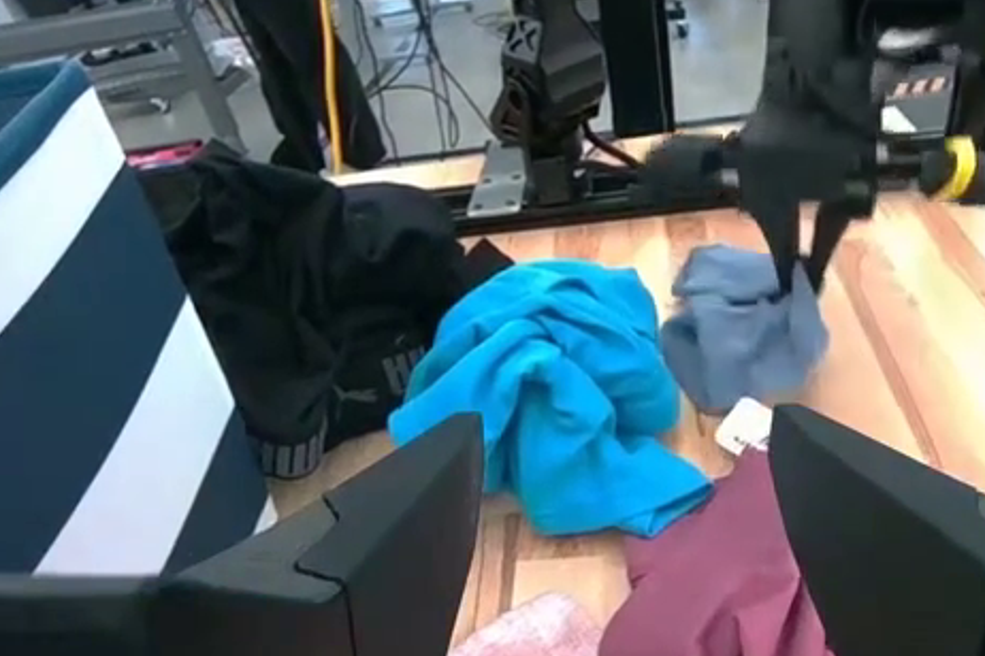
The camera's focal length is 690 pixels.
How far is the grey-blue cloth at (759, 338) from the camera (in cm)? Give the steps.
Physical span ≈ 9.6 cm
Opposite edges: (673, 316), (821, 354)
Span in the image = sqrt((821 - 673)^2 + (354 - 316)^2) = 153 px
Depth = focal length * physical span / span in the image = 690 * 9.6 / 153 = 43.3 cm
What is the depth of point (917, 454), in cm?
38.0
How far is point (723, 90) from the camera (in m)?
2.787
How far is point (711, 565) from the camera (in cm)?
30.0
